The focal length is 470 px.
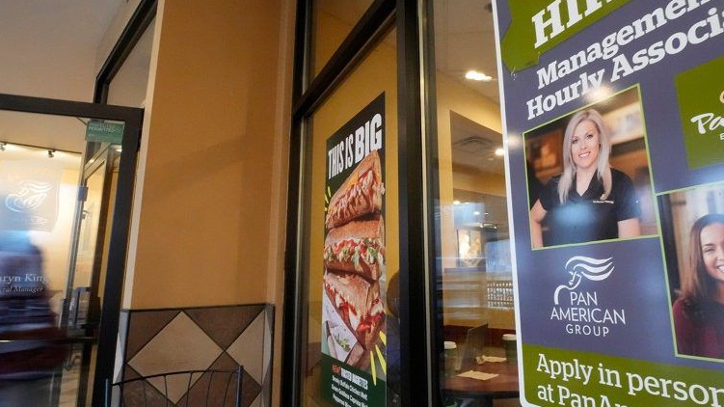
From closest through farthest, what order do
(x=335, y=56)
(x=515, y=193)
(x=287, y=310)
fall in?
(x=515, y=193) → (x=335, y=56) → (x=287, y=310)

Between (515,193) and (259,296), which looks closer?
(515,193)

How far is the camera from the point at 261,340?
2710 mm

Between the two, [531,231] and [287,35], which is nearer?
[531,231]

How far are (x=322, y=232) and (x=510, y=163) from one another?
1.36 m

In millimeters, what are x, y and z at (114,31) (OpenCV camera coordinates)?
(-2051, -1458, 4096)

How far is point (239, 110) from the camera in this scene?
2789mm

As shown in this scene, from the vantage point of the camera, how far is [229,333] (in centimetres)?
260

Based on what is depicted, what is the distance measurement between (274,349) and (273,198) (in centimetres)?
83

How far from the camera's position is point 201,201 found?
8.59 ft

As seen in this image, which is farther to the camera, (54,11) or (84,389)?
(54,11)

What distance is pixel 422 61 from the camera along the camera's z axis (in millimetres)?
1580

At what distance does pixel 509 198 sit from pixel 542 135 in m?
0.17

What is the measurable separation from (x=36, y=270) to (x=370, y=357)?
1971 mm

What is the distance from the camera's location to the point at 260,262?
9.08 ft

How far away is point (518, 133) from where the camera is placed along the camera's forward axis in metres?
1.10

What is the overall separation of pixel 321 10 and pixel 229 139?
939mm

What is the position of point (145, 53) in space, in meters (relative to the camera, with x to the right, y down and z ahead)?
(-1.45, -1.03, 3.31)

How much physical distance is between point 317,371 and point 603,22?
1.92 meters

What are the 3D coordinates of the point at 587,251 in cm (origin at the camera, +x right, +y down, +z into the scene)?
(45, 9, 91)

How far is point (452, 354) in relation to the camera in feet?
4.52

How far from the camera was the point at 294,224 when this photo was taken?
106 inches

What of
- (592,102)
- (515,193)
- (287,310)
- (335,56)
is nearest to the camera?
(592,102)
